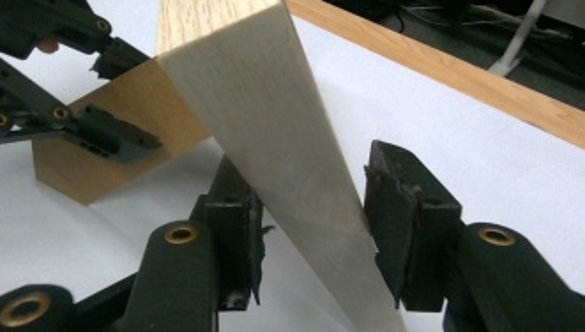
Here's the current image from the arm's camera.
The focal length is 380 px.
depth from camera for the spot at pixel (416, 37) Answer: Around 161.5 centimeters
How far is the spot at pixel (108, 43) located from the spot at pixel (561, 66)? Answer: Around 182.8 centimeters
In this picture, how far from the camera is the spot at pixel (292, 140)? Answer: Around 7.1 centimeters
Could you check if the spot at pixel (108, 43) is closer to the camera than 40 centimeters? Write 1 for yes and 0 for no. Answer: 1
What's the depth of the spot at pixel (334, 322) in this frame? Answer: Around 21.0 centimeters
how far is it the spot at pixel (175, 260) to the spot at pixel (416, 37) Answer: Around 173.2 centimeters
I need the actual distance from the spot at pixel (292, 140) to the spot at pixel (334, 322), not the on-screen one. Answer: Around 16.7 centimeters
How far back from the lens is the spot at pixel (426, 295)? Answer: Around 8.1 centimeters
